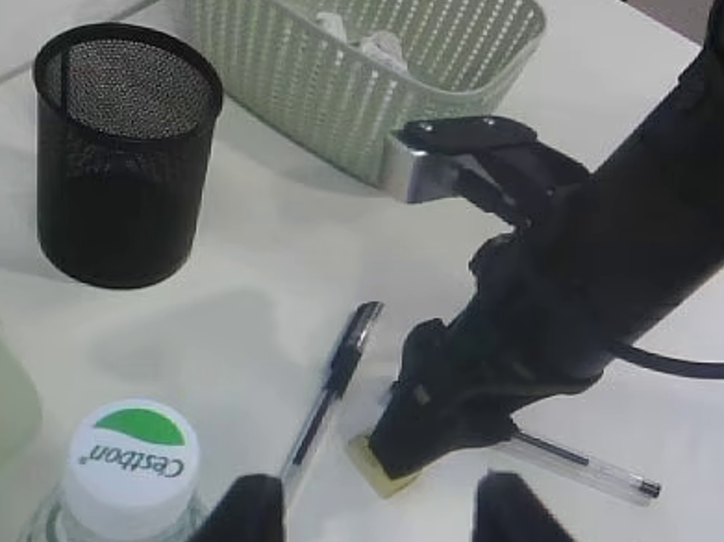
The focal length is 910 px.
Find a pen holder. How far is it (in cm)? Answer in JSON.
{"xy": [128, 154], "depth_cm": 40.1}
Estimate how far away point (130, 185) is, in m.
0.415
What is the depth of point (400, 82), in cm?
49.6
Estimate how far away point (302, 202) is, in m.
0.549
